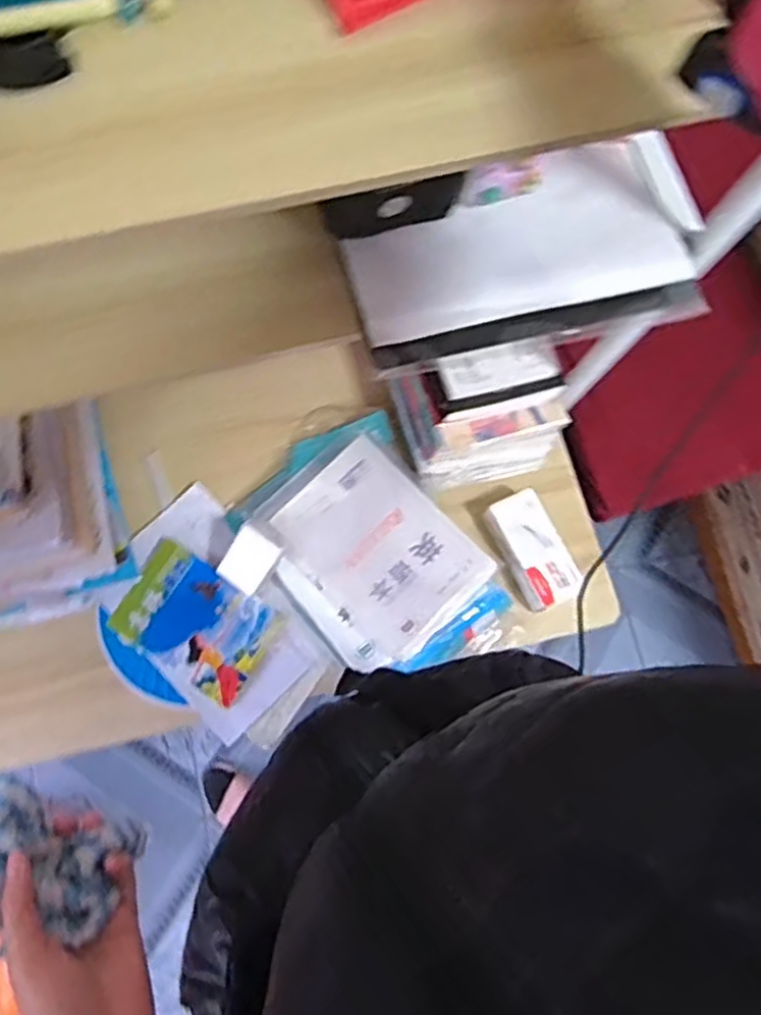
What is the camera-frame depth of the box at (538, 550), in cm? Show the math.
Opposite edges: (506, 497), (561, 604)
True size across the view ≈ 16.7 cm
Apparent size = √((561 − 506)² + (604 − 497)²) = 120 px
Focal length ≈ 730 px
Depth = focal length × true size / apparent size = 730 × 16.7 / 120 = 101.6 cm
